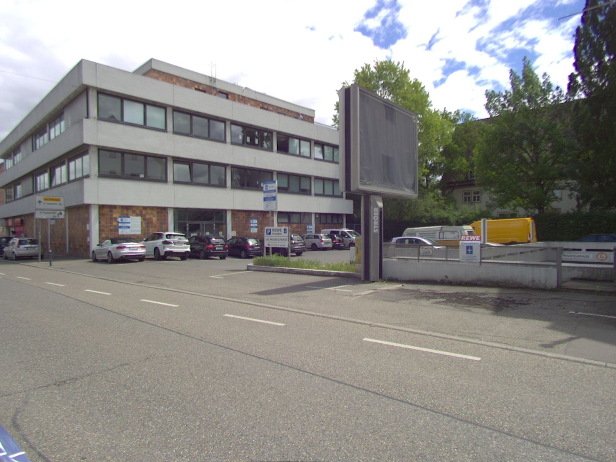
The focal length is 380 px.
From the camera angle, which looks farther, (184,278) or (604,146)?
(604,146)

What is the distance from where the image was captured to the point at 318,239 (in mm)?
32757

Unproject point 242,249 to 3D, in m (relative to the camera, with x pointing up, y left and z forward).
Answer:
(-1.30, 4.69, 27.16)

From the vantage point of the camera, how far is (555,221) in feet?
111

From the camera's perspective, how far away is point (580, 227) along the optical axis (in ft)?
107

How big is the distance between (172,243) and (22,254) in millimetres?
10765

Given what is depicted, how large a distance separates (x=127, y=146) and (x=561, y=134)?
34046 millimetres

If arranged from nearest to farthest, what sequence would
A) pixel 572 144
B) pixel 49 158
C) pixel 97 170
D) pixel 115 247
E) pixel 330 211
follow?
pixel 115 247 < pixel 97 170 < pixel 49 158 < pixel 572 144 < pixel 330 211

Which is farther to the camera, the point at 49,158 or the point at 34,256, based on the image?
the point at 49,158

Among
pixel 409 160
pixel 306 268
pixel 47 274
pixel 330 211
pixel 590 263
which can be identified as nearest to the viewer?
pixel 590 263

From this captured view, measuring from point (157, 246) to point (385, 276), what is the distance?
14964 mm

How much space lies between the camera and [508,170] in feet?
135

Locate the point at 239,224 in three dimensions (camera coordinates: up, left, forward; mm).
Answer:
(540, 5876, 32607)

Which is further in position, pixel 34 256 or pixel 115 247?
pixel 34 256

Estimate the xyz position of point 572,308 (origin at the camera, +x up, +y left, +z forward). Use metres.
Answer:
(-1.30, -4.53, 6.81)

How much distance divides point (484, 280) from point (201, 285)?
7.81m

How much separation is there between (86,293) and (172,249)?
1193 centimetres

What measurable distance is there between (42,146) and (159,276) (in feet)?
78.3

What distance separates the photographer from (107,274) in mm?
14872

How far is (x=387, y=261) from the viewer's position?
11653 millimetres

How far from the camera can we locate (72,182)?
2636 cm

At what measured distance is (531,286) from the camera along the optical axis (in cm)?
943

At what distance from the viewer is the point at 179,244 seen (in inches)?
868
